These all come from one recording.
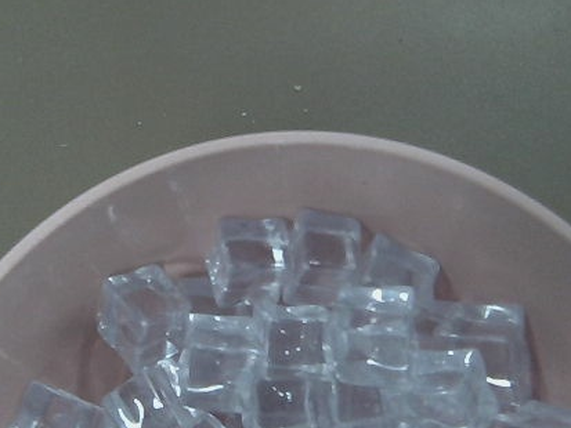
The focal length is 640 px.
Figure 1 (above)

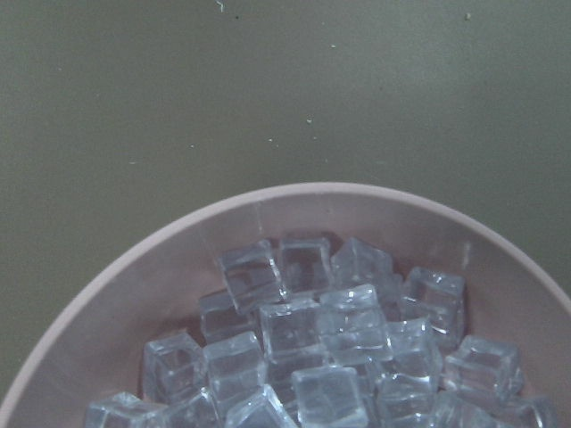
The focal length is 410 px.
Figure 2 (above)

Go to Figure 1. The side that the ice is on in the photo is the left.
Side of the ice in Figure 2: left.
